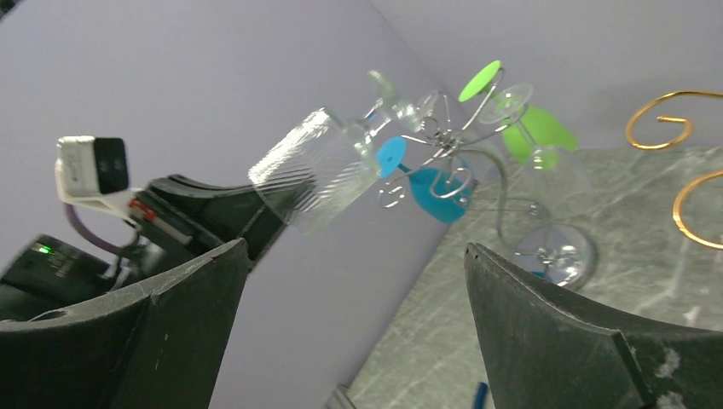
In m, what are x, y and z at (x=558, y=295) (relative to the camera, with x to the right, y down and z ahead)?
(0.046, 0.022, 0.089)

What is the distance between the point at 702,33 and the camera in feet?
1.557

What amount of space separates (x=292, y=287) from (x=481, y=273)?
699 mm

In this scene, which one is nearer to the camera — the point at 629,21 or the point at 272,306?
the point at 629,21

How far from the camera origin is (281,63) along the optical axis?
2.386 ft

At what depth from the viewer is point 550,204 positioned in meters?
0.502

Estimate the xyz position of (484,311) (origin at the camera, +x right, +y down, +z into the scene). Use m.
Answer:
(0.038, 0.036, 0.121)

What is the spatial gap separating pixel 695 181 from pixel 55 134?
39.75 inches

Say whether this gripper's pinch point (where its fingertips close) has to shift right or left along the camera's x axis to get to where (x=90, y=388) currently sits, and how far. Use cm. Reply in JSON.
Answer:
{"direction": "left", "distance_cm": 4.5}

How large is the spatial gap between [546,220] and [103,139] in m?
0.716

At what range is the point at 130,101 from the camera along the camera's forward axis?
2.044 feet

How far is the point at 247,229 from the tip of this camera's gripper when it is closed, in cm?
16.8

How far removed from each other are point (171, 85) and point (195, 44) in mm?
86

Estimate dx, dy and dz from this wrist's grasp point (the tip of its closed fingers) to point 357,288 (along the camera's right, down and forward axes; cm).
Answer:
(-1.8, 17.8, 70.2)

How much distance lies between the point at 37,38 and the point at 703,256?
102.5cm

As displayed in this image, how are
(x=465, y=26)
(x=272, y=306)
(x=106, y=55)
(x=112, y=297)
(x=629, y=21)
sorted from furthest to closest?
(x=272, y=306) > (x=465, y=26) > (x=106, y=55) > (x=629, y=21) > (x=112, y=297)

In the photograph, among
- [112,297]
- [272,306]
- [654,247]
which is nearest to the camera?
[112,297]

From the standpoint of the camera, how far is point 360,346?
87.0 cm

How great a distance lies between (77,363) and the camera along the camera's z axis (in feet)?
0.207

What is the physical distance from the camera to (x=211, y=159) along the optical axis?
2.247 feet

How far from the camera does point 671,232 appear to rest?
0.549 metres

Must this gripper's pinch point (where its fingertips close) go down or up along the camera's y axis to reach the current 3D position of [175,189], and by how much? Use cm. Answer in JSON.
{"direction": "up", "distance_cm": 2.9}

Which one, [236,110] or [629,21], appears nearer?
[629,21]

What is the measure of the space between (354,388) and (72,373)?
85.2cm

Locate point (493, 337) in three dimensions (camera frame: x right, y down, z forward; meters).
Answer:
(0.039, 0.042, 0.114)

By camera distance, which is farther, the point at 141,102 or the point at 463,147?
the point at 141,102

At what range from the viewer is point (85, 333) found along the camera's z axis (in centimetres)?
6.5
